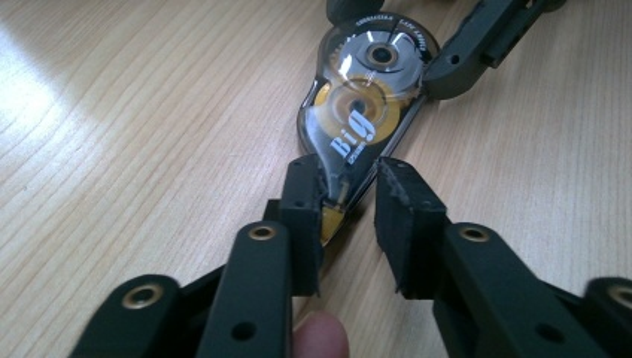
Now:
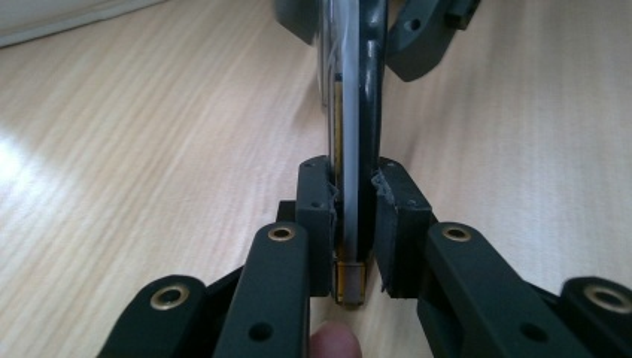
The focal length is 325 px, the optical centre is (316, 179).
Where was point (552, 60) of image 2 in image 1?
[597, 73]
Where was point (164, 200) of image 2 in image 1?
[211, 153]
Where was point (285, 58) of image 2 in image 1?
hidden
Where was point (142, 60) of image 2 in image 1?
[197, 18]
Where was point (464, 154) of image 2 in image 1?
[504, 149]
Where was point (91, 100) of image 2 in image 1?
[145, 49]
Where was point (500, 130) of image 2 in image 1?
[540, 132]
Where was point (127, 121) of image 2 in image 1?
[179, 74]
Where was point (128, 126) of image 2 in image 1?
[180, 78]
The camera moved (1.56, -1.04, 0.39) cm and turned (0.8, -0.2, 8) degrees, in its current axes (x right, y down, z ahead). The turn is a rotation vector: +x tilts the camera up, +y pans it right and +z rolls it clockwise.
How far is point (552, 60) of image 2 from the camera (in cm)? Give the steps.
Same point in image 1: (597, 73)
Lens distortion: small
With the camera's turn undone = (597, 73) rotated by (-0.8, 0.2, -8) degrees = (580, 40)
Parallax in x = 580 - 552 = 28 px
Pixels from centre = 580 - 316 = 264 px
Depth = (focal length * move right - pixels from centre * move ahead) / parallax = (325 * 1.56 - 264 * 0.39) / 28 = (507 - 102.96) / 28 = 404.04 / 28 = 14.4 cm
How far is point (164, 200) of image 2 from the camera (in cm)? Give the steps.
Same point in image 1: (211, 153)
Lens distortion: small
With the camera's turn undone = (211, 153) rotated by (-0.8, 0.2, -8) degrees = (210, 172)
Parallax in x = 210 - 164 = 46 px
Pixels from centre = 210 - 316 = -106 px
Depth = (focal length * move right - pixels from centre * move ahead) / parallax = (325 * 1.56 - (-106) * 0.39) / 46 = (507 - (-41.34)) / 46 = 548.34 / 46 = 11.9 cm
